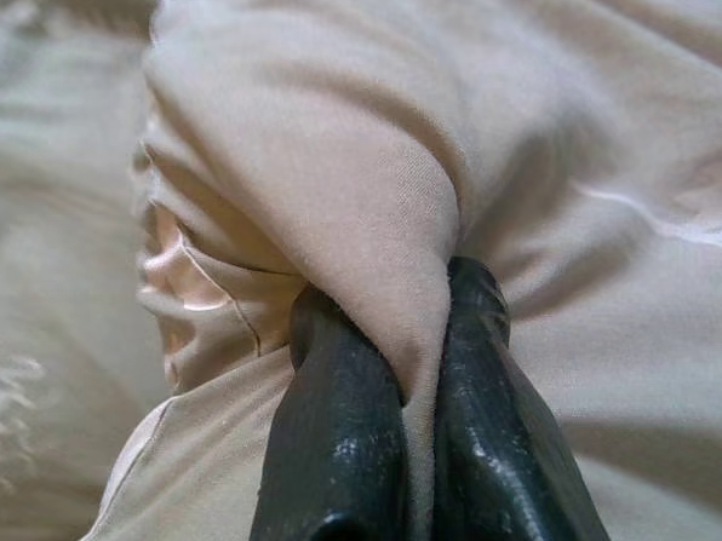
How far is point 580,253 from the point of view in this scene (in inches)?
4.19

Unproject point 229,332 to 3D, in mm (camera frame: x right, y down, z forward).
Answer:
(-32, 15, 119)

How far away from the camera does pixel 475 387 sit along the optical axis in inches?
2.32

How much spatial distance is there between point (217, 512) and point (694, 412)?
92mm

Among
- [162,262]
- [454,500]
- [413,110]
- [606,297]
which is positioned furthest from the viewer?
[162,262]

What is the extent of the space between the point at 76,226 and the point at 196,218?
0.498 feet

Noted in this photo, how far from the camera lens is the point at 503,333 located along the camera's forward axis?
0.07m

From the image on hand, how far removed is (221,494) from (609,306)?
0.295ft

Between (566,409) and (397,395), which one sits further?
(566,409)

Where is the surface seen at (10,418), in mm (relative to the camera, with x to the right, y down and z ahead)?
(-142, 60, 194)

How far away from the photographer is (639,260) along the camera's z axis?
112 mm

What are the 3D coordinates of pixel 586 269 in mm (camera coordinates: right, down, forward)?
(50, 0, 107)

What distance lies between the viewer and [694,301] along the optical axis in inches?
4.13

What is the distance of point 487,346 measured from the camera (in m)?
0.06

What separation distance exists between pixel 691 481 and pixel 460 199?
0.220ft

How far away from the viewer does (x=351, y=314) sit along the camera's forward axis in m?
0.07

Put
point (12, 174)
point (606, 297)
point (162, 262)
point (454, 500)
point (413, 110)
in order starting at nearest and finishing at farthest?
point (454, 500)
point (413, 110)
point (606, 297)
point (162, 262)
point (12, 174)

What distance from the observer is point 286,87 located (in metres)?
0.10

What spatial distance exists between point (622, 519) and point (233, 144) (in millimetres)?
97

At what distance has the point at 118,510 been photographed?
4.09 inches

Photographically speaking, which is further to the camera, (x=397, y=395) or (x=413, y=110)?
(x=413, y=110)

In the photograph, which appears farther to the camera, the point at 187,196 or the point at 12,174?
the point at 12,174

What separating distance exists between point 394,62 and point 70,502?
0.676ft
